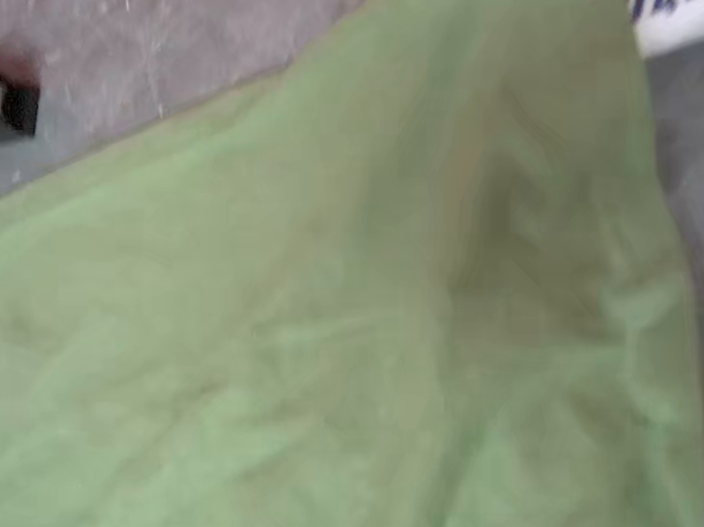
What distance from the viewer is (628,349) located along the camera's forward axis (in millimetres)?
201

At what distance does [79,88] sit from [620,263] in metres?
0.288

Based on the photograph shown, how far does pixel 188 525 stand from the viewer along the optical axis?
0.255 metres

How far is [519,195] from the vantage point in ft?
0.734

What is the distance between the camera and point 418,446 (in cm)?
22.2

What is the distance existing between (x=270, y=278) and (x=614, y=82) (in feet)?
0.497

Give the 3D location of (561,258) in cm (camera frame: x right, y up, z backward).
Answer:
(7.4, 0.2, -21.4)

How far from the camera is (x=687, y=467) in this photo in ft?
0.619

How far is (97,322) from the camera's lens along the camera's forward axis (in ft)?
0.968

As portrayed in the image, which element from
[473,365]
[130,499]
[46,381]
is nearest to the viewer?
[473,365]

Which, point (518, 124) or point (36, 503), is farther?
point (36, 503)

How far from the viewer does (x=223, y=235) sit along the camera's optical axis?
10.77 inches

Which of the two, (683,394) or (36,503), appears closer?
(683,394)

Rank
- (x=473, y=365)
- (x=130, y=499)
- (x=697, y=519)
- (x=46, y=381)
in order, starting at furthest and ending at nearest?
(x=46, y=381), (x=130, y=499), (x=473, y=365), (x=697, y=519)

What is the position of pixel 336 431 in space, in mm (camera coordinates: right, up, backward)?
(-6, -62, -235)

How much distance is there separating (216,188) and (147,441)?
114 millimetres

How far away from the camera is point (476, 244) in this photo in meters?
0.226

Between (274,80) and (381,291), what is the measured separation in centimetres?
10.9

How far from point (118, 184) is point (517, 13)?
0.205 meters

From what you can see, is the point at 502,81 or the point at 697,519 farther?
the point at 502,81

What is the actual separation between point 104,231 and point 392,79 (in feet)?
0.538

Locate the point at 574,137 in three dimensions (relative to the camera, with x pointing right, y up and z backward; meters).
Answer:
(0.080, 0.043, -0.219)

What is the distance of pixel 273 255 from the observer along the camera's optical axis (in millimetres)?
261
